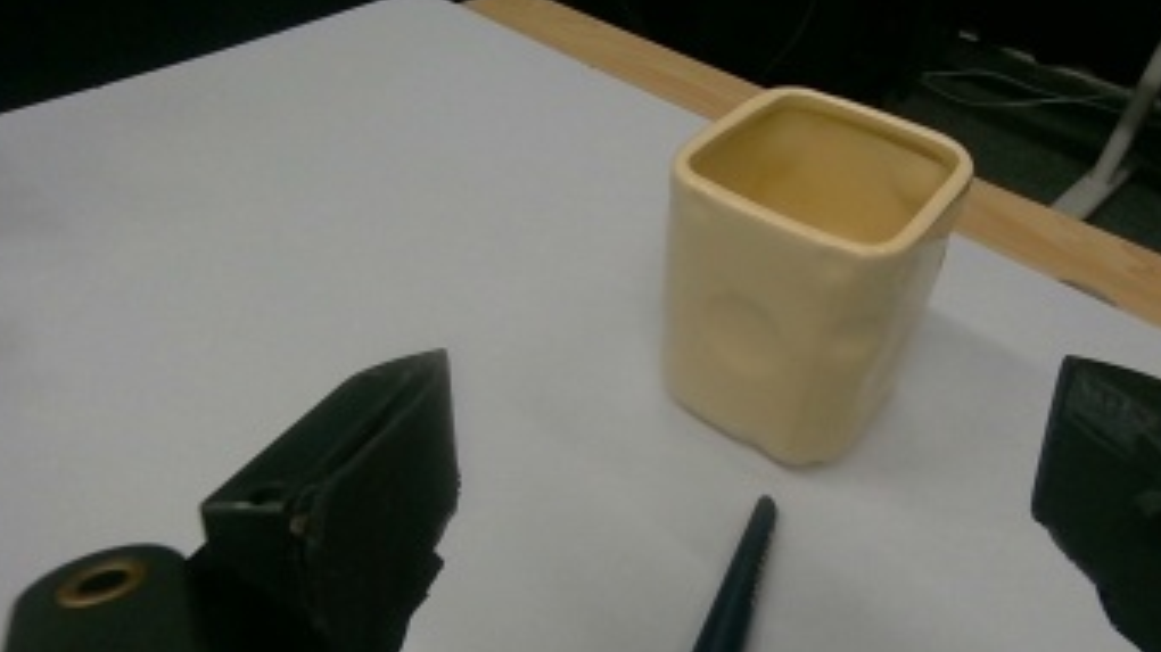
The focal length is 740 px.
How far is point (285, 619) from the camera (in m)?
0.065
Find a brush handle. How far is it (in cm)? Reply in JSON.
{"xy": [718, 633], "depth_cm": 23.4}
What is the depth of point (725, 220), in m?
0.225
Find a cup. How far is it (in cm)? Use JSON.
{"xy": [814, 274], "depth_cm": 21.7}
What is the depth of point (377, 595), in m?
0.075
